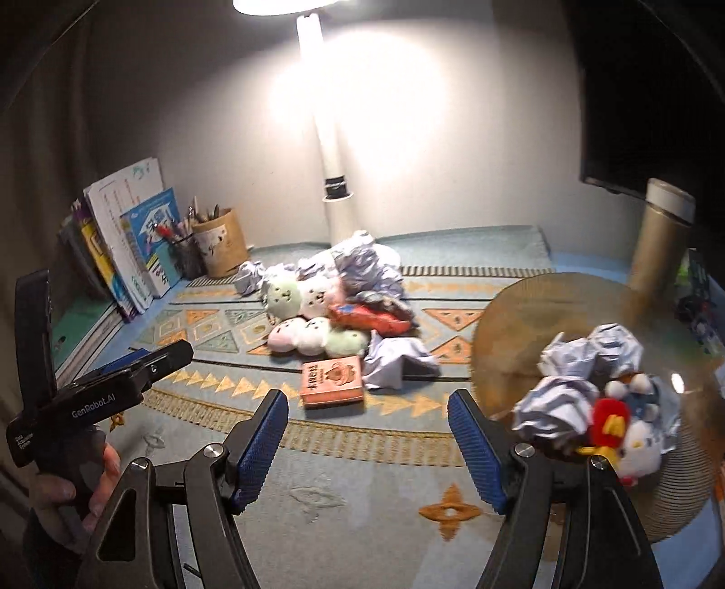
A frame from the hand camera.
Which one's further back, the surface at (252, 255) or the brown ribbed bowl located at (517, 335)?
the surface at (252, 255)
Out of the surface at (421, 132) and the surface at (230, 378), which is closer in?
the surface at (230, 378)
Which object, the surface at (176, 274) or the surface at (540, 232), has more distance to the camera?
the surface at (176, 274)
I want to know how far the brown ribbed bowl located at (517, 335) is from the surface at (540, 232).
about 29.7 centimeters
